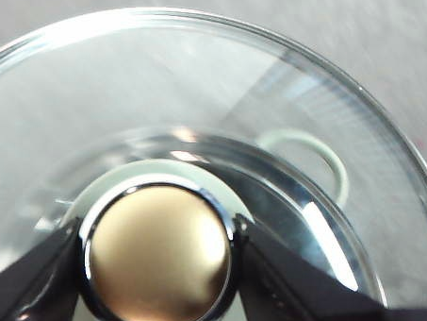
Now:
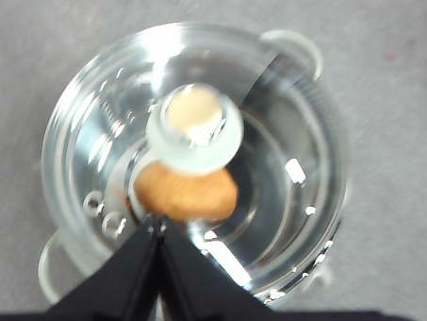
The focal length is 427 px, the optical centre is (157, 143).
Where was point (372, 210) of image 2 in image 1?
out of view
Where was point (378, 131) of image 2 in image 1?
[410, 239]
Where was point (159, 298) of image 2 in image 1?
on the gripper
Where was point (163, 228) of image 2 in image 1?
on the gripper
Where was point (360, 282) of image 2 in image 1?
out of view
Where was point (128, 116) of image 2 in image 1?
hidden
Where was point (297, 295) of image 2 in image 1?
out of view
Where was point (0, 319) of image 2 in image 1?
on the gripper
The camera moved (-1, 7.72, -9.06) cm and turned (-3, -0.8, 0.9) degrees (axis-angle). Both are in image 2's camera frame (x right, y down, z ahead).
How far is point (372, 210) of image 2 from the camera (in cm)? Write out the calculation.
Same point in image 1: out of view, so can't triangulate
Depth by eye ~ 45.5 cm
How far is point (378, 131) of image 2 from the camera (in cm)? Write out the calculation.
Same point in image 1: (410, 239)
Lens distortion: small
Corrected for the turn = (410, 239) rotated by (3, 0.8, -0.9) degrees = (417, 212)
Parallax in y = 212 - 131 = 81 px
Pixels from centre = 212 - 143 = 69 px
Depth = (focal length * move down - pixels from centre * move ahead) / parallax = (427 * 7.72 - 69 * (-9.06)) / 81 = (3296.44 - (-625.14)) / 81 = 3921.58 / 81 = 48.4 cm
